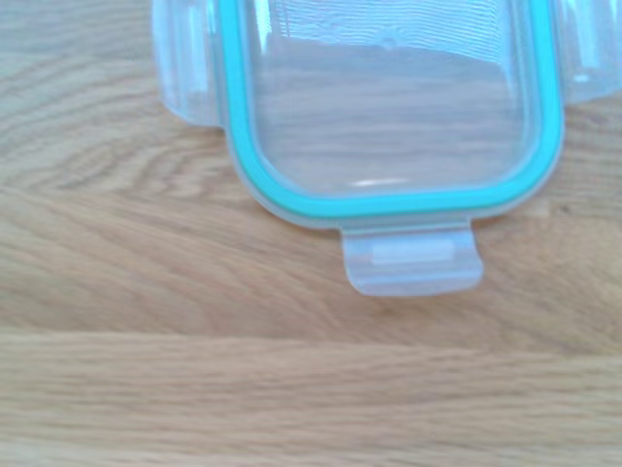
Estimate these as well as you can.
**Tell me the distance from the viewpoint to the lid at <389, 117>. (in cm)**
22.8

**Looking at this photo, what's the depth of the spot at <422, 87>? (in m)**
0.230

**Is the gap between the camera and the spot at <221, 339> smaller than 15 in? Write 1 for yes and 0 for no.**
1

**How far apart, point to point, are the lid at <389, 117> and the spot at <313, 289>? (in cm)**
7.3

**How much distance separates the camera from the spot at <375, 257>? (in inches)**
8.4

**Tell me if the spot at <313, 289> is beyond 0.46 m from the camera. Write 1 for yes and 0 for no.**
0

